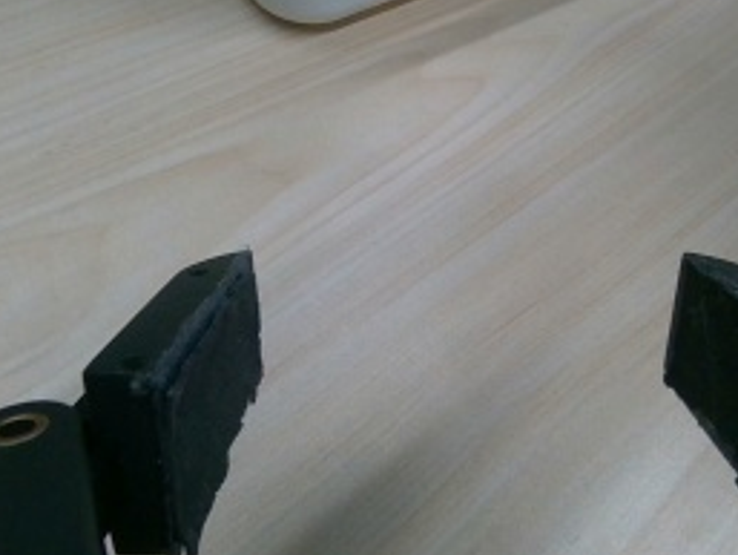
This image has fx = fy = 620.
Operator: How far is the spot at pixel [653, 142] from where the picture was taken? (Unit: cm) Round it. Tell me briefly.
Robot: 21 centimetres, roughly.
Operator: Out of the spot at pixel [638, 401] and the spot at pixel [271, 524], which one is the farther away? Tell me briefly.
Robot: The farther one is the spot at pixel [638, 401].
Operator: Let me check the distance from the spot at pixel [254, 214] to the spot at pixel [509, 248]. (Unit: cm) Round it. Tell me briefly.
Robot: It comes to 8 centimetres.
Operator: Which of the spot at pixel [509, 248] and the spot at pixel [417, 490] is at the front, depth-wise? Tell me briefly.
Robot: The spot at pixel [417, 490].
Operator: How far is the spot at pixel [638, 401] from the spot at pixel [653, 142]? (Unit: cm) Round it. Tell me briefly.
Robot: I get 10 centimetres.
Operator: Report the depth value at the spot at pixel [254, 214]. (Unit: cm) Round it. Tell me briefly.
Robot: Around 18 centimetres.
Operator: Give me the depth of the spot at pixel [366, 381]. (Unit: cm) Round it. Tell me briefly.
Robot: Close to 16 centimetres.
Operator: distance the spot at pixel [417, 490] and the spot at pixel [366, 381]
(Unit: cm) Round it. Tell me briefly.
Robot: Best guess: 3 centimetres.
